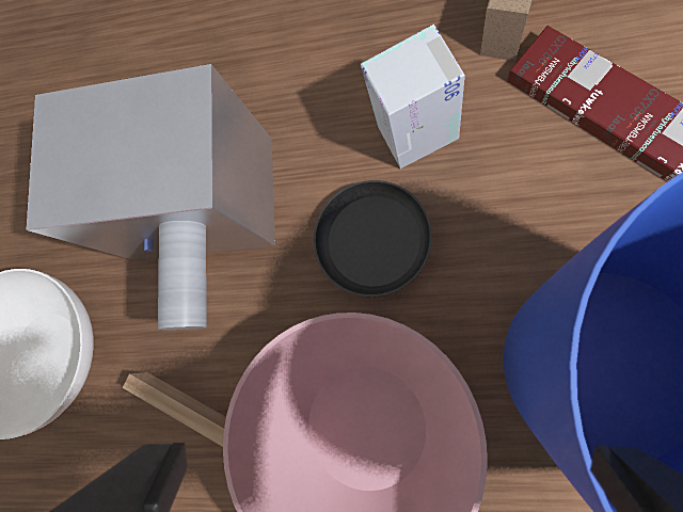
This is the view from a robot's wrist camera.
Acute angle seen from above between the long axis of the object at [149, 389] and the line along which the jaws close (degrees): 25 deg
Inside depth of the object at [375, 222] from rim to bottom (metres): 0.01 metres
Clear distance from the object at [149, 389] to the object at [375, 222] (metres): 0.11 metres
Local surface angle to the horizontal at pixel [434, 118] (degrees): 90 deg
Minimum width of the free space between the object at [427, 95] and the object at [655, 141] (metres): 0.04 metres
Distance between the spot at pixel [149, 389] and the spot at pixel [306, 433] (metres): 0.10 metres
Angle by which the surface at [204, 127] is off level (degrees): 0 deg
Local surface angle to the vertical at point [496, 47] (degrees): 0 deg
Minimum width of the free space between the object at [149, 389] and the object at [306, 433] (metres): 0.02 metres
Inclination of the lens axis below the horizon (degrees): 75 deg
